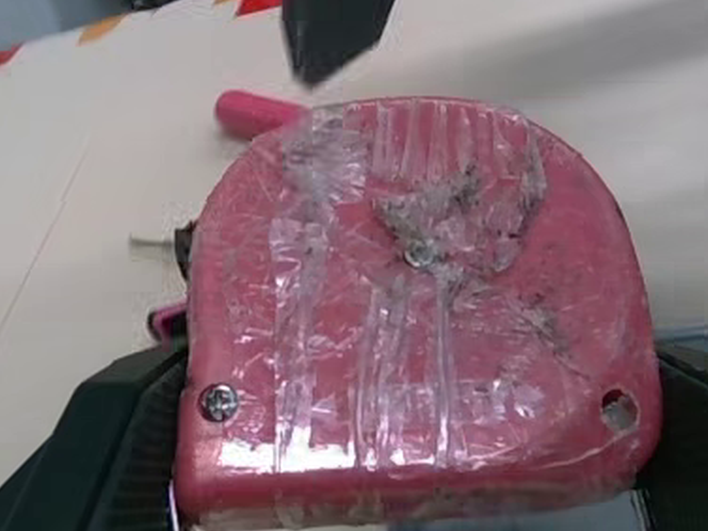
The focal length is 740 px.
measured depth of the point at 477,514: 8.4 cm
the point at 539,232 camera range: 9.4 cm
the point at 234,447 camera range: 8.1 cm
